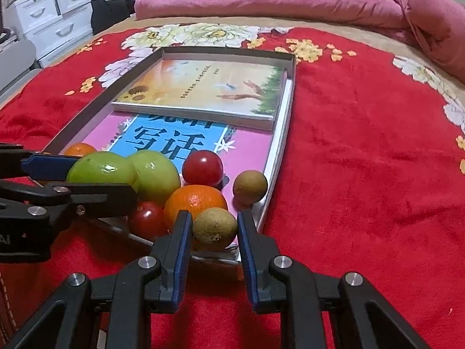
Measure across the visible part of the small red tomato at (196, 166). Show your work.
Actual span ≈ 3.1 cm
Edges: (182, 165), (223, 169)
Apparent span = √((223 − 182)² + (169 − 165)²) = 41 px
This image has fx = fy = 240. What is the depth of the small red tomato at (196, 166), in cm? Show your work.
Distance = focal length × actual span ÷ apparent span = 240 × 3.1 ÷ 41 = 18.1 cm
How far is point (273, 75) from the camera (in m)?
0.302
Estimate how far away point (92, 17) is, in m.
1.256
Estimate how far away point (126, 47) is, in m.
0.449
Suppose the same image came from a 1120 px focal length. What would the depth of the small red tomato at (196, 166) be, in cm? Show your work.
Distance = focal length × actual span ÷ apparent span = 1120 × 3.1 ÷ 41 = 84.7 cm
